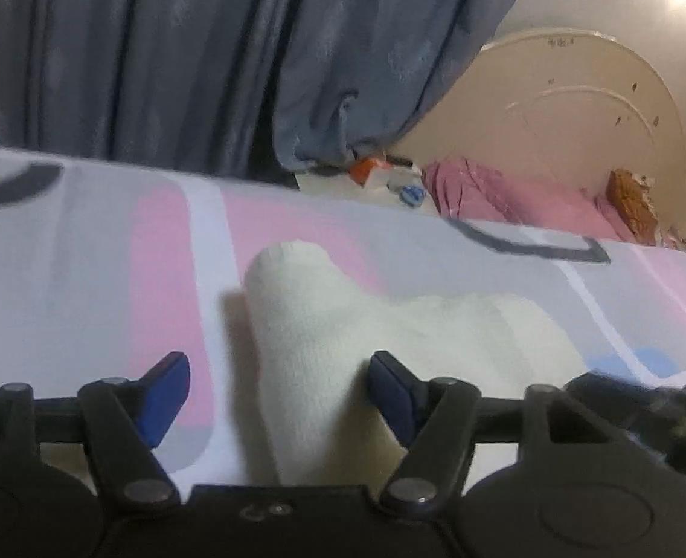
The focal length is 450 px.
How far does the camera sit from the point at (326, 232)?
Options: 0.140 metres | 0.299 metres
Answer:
0.299 metres
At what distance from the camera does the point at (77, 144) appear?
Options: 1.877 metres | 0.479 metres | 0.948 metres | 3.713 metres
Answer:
0.948 metres
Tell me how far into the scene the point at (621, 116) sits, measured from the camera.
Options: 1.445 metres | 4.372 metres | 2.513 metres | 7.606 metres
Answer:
1.445 metres
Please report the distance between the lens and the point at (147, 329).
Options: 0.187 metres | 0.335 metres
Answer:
0.187 metres
